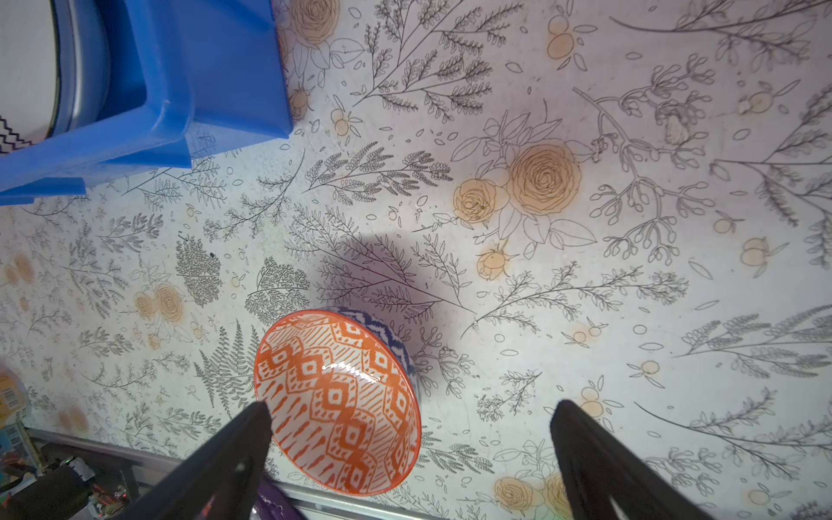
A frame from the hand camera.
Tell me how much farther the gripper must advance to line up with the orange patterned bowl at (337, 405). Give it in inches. 3.6
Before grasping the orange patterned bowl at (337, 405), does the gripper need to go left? Yes.
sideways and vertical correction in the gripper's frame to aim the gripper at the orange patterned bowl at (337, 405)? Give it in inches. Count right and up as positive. (-2.2, -4.4)
